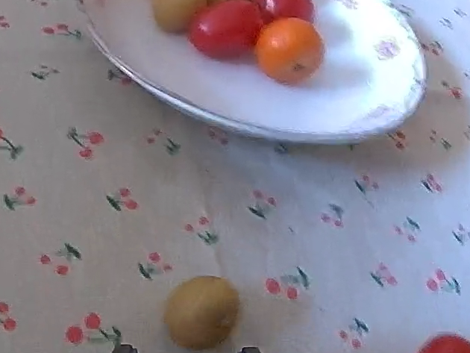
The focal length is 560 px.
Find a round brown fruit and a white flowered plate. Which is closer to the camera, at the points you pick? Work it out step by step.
Round brown fruit: at (202, 307), depth ≈ 18.6 cm
White flowered plate: at (368, 85), depth ≈ 27.6 cm
Compare the depths: 18.6 < 27.6
Closer: round brown fruit
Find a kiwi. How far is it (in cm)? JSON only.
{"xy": [177, 1], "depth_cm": 25.5}
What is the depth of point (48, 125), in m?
0.230
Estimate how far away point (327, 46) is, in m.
0.296
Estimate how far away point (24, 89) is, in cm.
23.6
